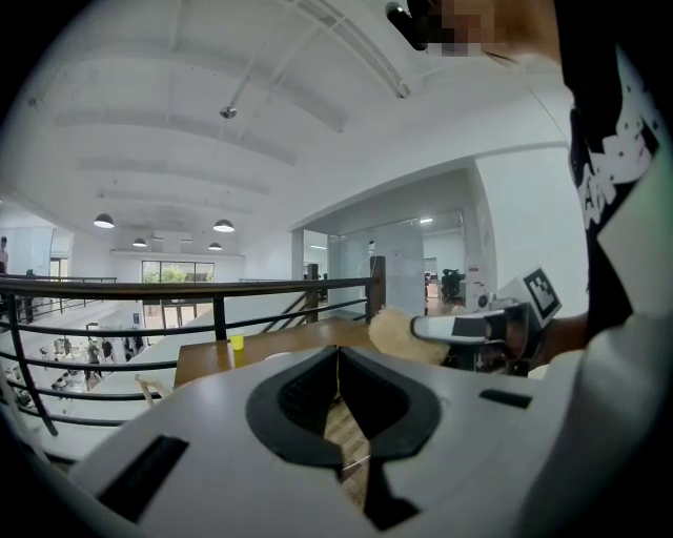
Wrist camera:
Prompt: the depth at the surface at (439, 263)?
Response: The surface at (439, 263) lies at roughly 326.6cm from the camera.

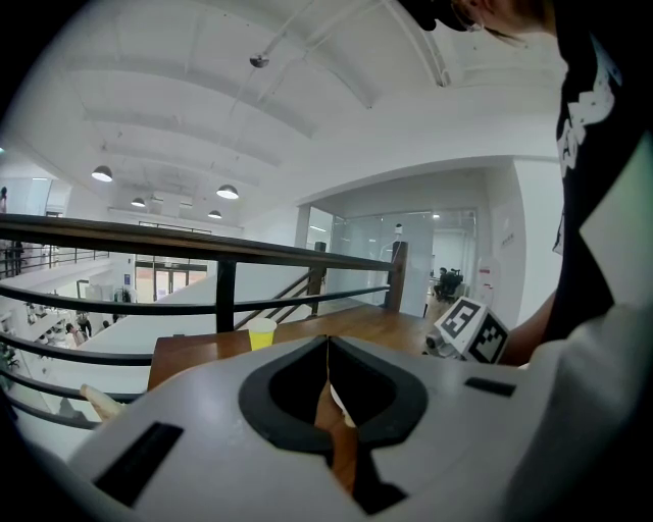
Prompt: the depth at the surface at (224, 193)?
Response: The surface at (224, 193) lies at roughly 306.9cm from the camera.

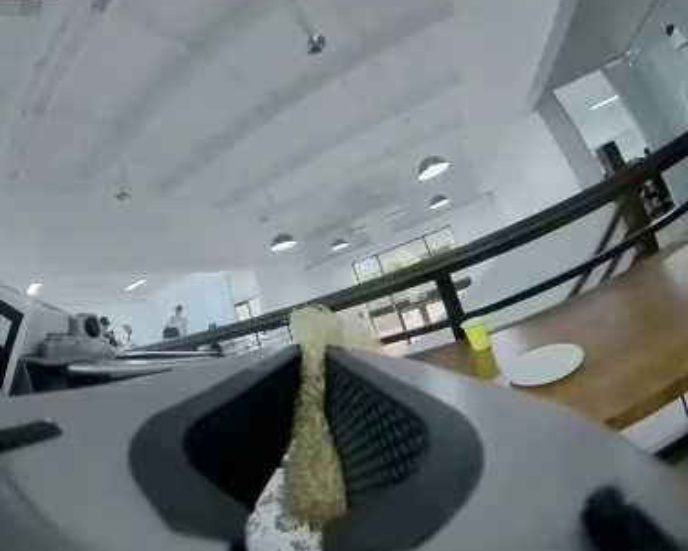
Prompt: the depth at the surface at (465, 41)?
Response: The surface at (465, 41) lies at roughly 273.6cm from the camera.

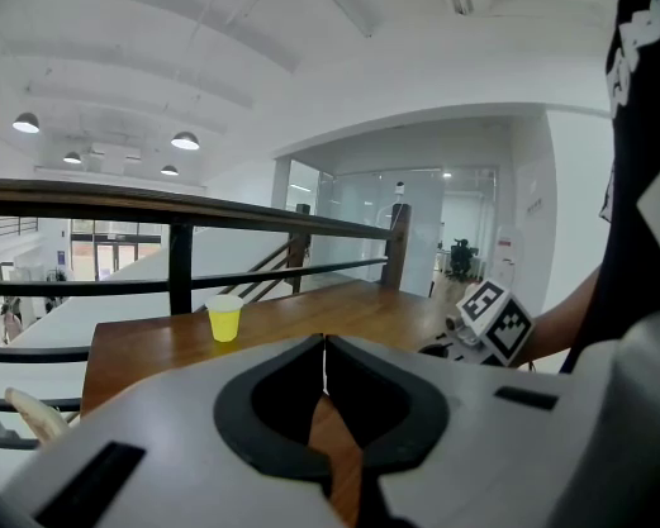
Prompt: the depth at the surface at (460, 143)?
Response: The surface at (460, 143) lies at roughly 217.3cm from the camera.

